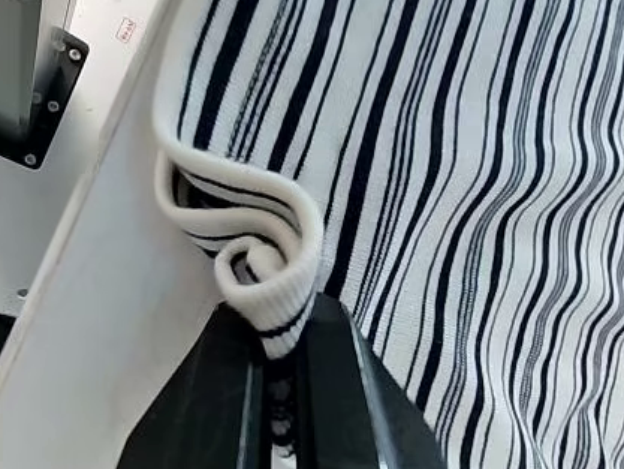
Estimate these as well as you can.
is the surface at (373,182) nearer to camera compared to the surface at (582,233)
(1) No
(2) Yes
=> 2
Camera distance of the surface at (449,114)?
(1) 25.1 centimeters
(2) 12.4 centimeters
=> 2
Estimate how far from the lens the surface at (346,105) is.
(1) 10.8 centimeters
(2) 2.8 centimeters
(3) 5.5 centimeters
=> 1
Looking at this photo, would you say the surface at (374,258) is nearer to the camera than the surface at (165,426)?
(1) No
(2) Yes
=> 1
